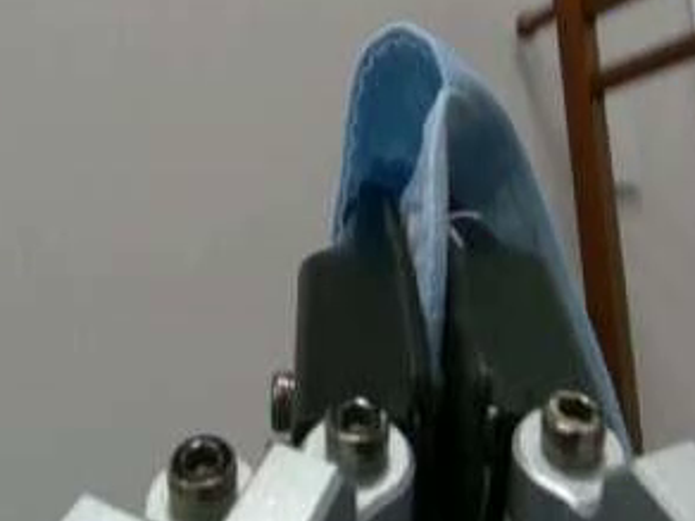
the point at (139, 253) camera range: 637 millimeters
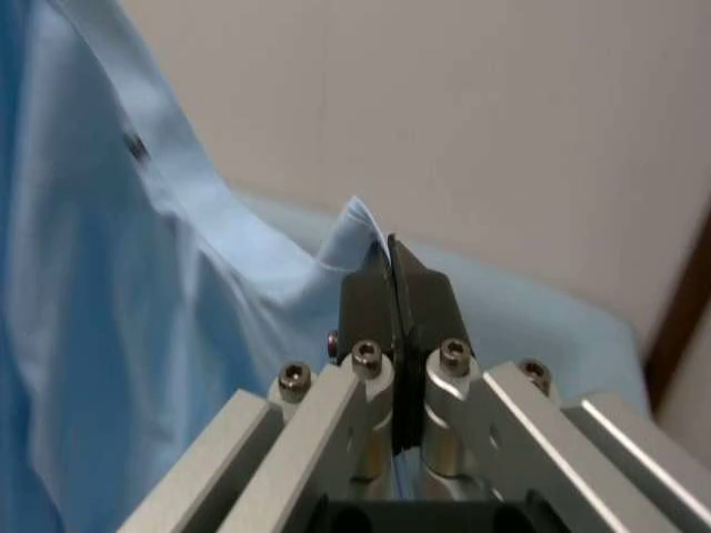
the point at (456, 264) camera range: 722 millimeters
